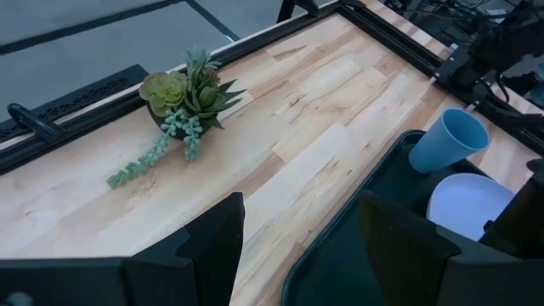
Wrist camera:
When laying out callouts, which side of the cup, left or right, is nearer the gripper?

left

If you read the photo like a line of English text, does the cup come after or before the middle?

after

